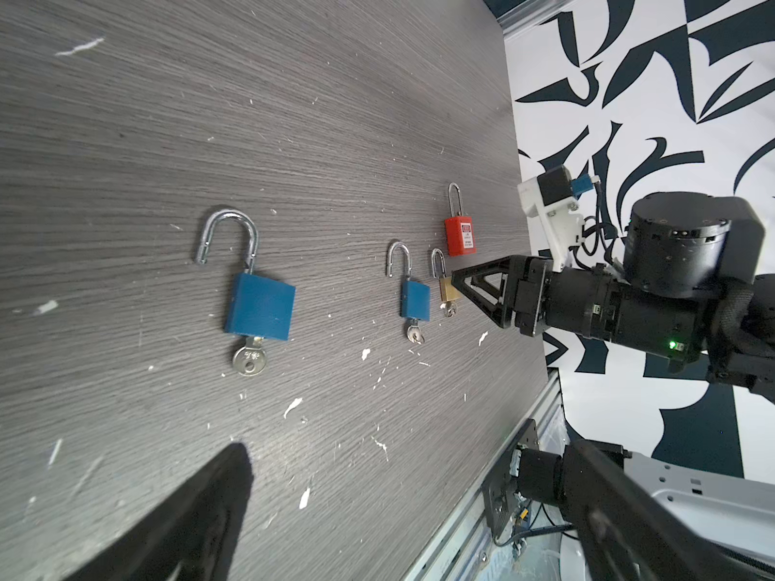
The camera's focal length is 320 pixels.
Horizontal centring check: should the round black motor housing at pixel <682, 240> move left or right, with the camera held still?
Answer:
left
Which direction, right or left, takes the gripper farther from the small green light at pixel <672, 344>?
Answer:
left
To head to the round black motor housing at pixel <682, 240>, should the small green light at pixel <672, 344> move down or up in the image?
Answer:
up
